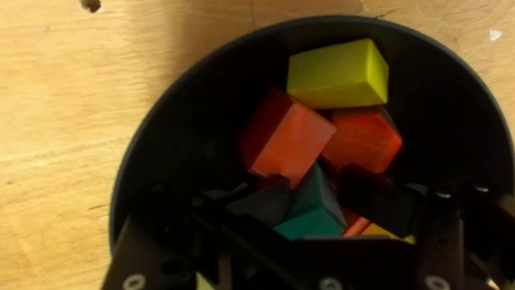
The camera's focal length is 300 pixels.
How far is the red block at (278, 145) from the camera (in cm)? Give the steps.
Real span ≈ 3.9 cm
Endpoints: (259, 174), (305, 106)
Span in pixels = √((305 - 259)² + (174 - 106)²) = 82 px
Distance from the camera = focal length × real span / span in pixels = 300 × 3.9 / 82 = 14.3 cm
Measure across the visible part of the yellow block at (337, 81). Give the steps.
Real span ≈ 2.9 cm
Endpoints: (335, 44), (339, 107)
Span in pixels = √((339 - 335)² + (107 - 44)²) = 63 px
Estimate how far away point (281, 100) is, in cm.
14.1
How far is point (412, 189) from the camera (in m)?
0.123
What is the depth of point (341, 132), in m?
0.140
